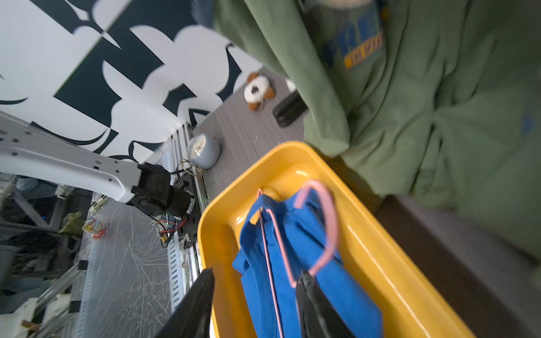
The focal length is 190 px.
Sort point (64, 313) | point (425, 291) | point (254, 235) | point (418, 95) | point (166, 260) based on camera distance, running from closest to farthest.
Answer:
1. point (425, 291)
2. point (418, 95)
3. point (254, 235)
4. point (166, 260)
5. point (64, 313)

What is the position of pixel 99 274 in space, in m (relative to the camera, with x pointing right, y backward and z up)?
(-0.497, -0.582, -0.299)

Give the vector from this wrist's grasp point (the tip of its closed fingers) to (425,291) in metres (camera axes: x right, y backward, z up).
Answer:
(0.149, -0.076, -0.052)

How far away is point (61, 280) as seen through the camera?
2.121 ft

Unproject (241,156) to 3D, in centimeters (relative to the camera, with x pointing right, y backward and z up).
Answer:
(-4.8, -47.3, 3.2)

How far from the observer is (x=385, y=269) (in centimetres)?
23.6

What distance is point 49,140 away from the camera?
294mm

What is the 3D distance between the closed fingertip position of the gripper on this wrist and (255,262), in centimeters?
21.9

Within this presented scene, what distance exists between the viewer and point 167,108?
626 mm

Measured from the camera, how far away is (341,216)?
288mm

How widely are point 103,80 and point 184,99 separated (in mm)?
210

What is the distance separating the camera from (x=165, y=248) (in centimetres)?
47.4

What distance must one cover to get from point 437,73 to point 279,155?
22.7cm

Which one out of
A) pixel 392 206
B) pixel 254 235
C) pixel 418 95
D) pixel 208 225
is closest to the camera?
pixel 418 95

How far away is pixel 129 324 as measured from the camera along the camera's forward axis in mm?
439

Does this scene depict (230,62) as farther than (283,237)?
Yes

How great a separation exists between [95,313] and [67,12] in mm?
693

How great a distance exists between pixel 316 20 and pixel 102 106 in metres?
0.634

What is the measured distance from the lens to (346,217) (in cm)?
28.1

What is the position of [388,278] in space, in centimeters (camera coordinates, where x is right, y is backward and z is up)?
(15.9, -23.5, -12.6)

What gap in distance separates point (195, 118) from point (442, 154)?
2.194 ft

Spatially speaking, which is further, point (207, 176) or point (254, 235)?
point (207, 176)

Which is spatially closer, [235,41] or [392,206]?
[235,41]

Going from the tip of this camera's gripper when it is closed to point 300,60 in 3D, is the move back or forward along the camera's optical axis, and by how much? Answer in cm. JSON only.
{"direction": "forward", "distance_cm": 8.6}

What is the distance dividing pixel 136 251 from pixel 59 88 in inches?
17.65

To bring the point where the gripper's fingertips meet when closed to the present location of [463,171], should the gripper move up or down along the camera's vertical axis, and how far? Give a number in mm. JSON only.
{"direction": "up", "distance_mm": 50}

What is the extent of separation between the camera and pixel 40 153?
28.0cm
